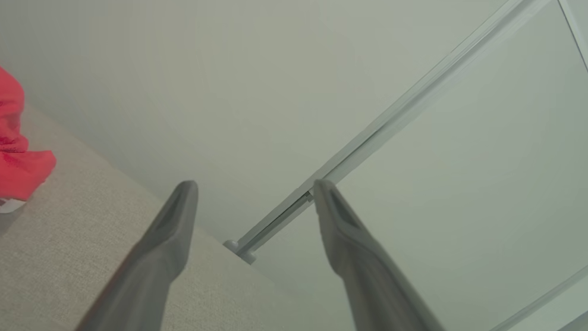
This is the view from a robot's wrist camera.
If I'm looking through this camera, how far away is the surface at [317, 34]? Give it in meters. 0.626
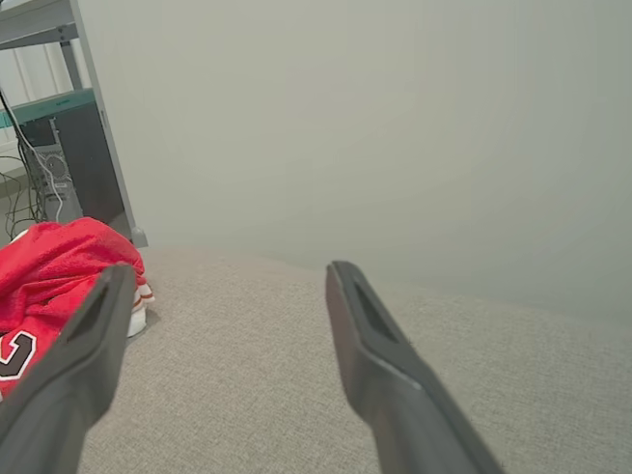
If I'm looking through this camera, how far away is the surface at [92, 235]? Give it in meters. 0.388
